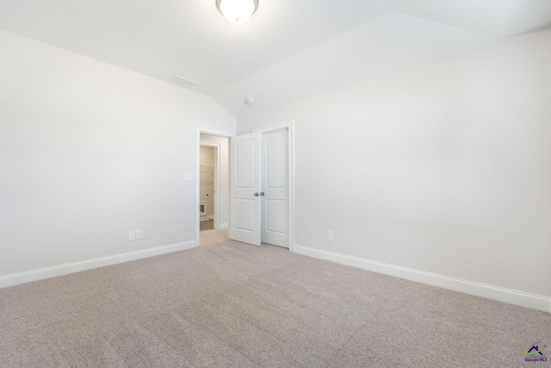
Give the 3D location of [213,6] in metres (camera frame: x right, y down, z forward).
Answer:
(-0.56, -1.58, 2.07)

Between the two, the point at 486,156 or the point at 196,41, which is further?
the point at 196,41

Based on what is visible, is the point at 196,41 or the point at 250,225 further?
the point at 250,225

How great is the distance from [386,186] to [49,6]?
12.4 ft

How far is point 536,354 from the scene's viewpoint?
1.45m

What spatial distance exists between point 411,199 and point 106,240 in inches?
149

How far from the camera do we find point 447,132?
7.82 ft

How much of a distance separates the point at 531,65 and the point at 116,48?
4.16m

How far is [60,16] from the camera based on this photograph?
221 centimetres

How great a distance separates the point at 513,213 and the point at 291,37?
2.72 m

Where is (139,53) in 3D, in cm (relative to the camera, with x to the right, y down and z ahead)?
(-163, -157, 280)

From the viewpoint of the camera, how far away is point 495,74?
7.06 feet

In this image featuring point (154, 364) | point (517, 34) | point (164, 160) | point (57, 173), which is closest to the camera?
point (154, 364)

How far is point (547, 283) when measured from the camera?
6.36 feet

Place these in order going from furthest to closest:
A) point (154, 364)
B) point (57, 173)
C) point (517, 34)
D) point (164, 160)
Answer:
point (164, 160) > point (57, 173) > point (517, 34) > point (154, 364)

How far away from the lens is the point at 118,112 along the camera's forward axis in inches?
124

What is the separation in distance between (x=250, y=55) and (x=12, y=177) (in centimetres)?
291

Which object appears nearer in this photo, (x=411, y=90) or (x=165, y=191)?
(x=411, y=90)

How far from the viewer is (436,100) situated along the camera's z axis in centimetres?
245

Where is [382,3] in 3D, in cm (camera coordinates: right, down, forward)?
(93, -157, 201)

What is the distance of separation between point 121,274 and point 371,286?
2.82m

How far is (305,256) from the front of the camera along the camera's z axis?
346 centimetres

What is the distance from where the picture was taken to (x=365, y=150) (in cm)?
295
